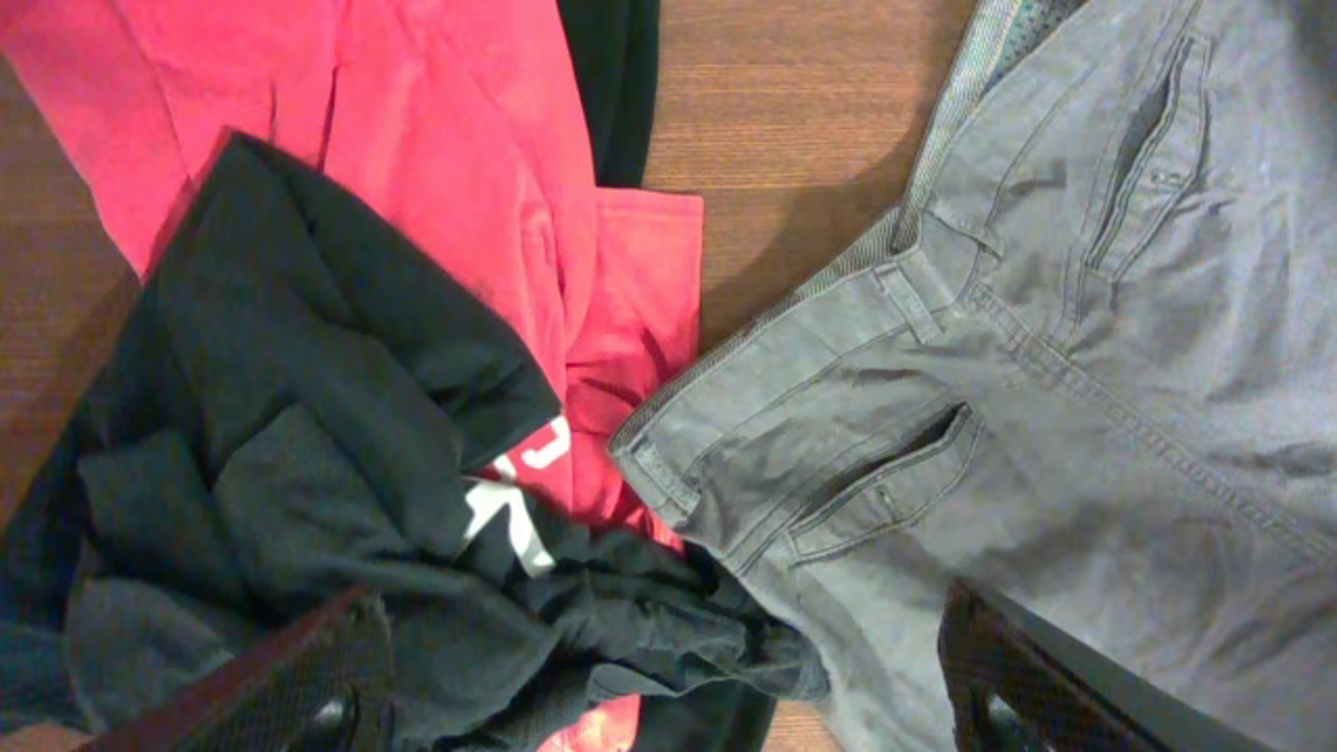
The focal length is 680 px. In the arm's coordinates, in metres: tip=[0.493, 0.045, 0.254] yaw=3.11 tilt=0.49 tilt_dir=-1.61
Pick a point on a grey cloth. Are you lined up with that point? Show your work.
Grey cloth: pixel (1018, 410)
Going straight down, the gripper lands at: (664, 464)
Gap right in the picture ≈ 0.189 m
Gap up in the picture ≈ 0.027 m
Picture right, in the arm's axes = (cos(yaw), sin(yaw)) = (cos(3.11), sin(3.11)) = (-1.000, 0.032)
Picture up, in the arm's axes = (-sin(yaw), cos(yaw)) = (-0.032, -1.000)
Move = gap right * picture right + gap up * picture up = 0.189 * (-1.000, 0.032) + 0.027 * (-0.032, -1.000) = (-0.190, -0.021) m
Goal = tip + move = (0.493, 0.045) + (-0.190, -0.021) = (0.303, 0.024) m
Distance to move = sqrt((-0.190)^2 + (-0.021)^2) = 0.191 m
Lined up (within 0.02 m)? 0.191 >= 0.02, so no
